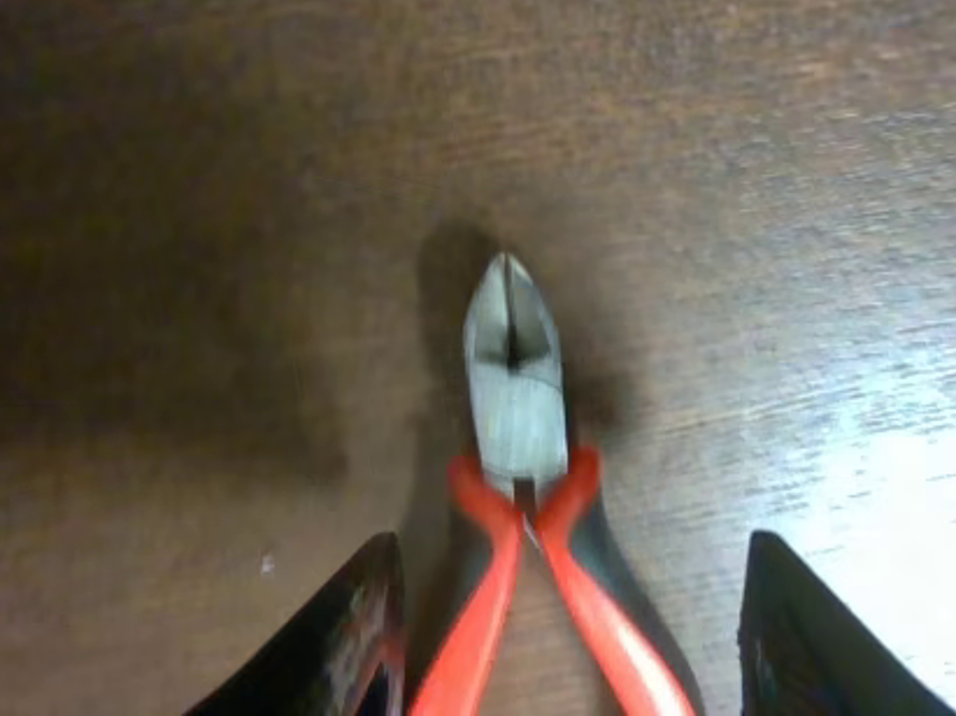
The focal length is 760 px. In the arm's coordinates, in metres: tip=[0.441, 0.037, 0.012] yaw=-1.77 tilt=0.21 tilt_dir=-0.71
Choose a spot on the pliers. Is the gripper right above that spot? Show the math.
Pliers: at (526, 461)
Going straight down, the gripper lands at: (576, 534)
Error right in the picture ≈ -0.007 m
Error up in the picture ≈ 0.010 m
Picture right, in the arm's axes = (cos(yaw), sin(yaw)) = (cos(-1.77), sin(-1.77)) = (-0.198, -0.980)
Picture up, in the arm's axes = (-sin(yaw), cos(yaw)) = (0.980, -0.198)
Move = error right × picture right + error up × picture up = -0.007 × (-0.198, -0.980) + 0.010 × (0.980, -0.198) = (0.011, 0.005) m
Target = tip + move = (0.441, 0.037) + (0.011, 0.005) = (0.452, 0.042) m
Distance to move = √(0.011² + 0.005²) = 0.012 m
Lined up (within 0.02 m)? 0.012 < 0.02, so yes
